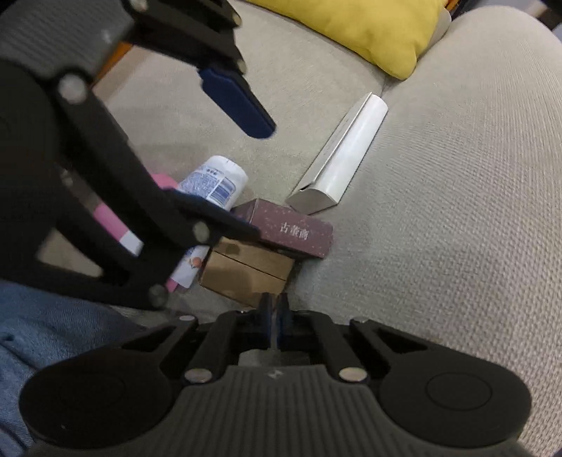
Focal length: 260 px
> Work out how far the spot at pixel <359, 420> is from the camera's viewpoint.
It's roughly 4.2 centimetres from the lens.
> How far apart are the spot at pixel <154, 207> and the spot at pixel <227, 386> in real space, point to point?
Somewhere around 5.8 centimetres.
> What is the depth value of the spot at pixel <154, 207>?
Somewhere near 8.0 centimetres.
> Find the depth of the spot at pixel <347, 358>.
6.5 centimetres.
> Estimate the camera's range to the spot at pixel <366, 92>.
It's 29.1 centimetres away.
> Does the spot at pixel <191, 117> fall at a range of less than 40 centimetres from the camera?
Yes.
